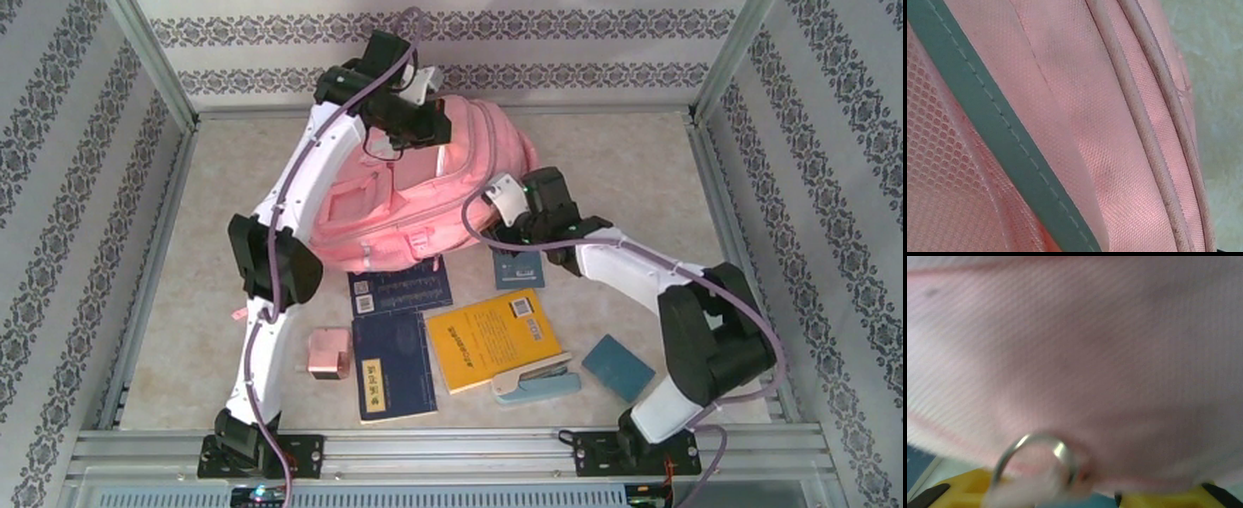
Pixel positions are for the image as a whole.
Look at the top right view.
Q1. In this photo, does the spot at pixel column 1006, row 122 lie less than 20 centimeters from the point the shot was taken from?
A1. yes

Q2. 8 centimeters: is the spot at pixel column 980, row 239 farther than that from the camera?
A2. yes

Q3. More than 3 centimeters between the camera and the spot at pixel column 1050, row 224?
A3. yes

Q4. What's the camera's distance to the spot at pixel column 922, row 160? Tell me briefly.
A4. Somewhere near 10.6 centimeters.

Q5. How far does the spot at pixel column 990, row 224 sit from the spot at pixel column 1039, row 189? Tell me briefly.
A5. Just about 4.2 centimeters.

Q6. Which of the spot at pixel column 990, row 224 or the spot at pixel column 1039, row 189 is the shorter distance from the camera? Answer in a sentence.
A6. Pretty sure it's the spot at pixel column 1039, row 189.

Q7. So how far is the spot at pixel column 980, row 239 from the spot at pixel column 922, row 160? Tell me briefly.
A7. ~3.0 centimeters

